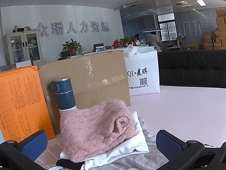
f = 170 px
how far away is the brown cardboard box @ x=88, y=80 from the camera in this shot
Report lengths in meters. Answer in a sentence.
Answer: The brown cardboard box @ x=88, y=80 has a depth from the camera of 0.714 m.
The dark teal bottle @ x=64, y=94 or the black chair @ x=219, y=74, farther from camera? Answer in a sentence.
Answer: Of the dark teal bottle @ x=64, y=94 and the black chair @ x=219, y=74, the one sitting further away is the black chair.
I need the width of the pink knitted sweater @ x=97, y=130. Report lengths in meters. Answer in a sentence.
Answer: The width of the pink knitted sweater @ x=97, y=130 is 0.198 m.
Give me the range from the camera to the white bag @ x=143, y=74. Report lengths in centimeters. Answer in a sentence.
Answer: The range from the camera to the white bag @ x=143, y=74 is 92.3 cm.
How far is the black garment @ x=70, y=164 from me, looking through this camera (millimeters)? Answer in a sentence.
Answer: The black garment @ x=70, y=164 has a depth from the camera of 414 mm.
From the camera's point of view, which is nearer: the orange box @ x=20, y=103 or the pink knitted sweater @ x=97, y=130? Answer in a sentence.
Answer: The orange box @ x=20, y=103 and the pink knitted sweater @ x=97, y=130 differ in depth, and the closer of them is the pink knitted sweater.
